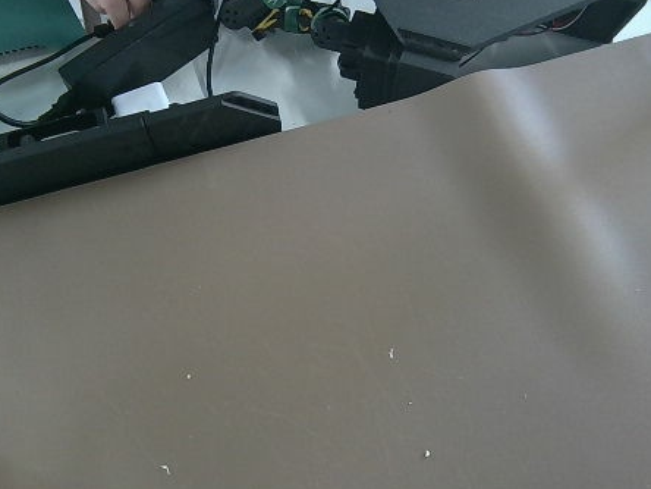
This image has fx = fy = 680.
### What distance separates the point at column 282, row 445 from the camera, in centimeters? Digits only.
47.3

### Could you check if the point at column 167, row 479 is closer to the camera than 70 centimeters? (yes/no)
yes

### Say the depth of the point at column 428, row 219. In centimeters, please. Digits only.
53.9

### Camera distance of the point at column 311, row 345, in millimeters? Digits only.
500

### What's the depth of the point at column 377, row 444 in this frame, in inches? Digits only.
18.7

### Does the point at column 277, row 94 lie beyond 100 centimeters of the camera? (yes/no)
no

